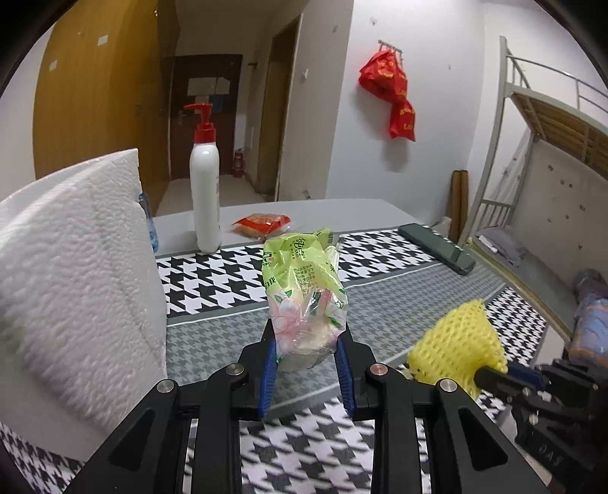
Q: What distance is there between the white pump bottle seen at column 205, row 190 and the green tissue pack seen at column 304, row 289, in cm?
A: I get 21.3 cm.
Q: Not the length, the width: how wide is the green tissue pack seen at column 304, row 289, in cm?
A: Looks like 3.8 cm.
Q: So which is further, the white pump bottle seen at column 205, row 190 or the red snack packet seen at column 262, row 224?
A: It would be the red snack packet.
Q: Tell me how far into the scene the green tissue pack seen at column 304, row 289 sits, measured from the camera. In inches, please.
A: It's about 4.5 in away.
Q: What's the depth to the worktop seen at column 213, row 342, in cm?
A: It's 19.2 cm away.
